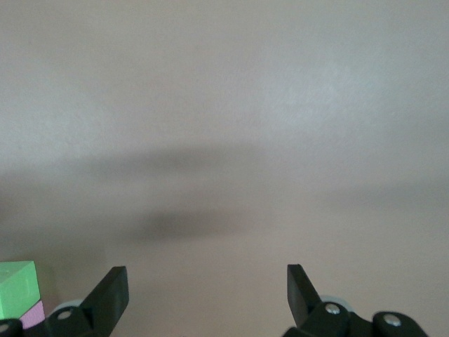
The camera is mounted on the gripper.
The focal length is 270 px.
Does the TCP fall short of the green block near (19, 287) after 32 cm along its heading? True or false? False.
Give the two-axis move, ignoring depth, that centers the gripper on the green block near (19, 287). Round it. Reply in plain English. I'd say 26 cm to the left and 12 cm down.
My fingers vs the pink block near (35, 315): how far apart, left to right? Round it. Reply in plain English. Approximately 26 cm to the left.
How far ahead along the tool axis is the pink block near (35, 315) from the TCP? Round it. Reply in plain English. Around 21 cm forward.
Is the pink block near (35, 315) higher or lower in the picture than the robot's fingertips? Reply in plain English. In the picture, the pink block near (35, 315) appears lower than the robot's fingertips.
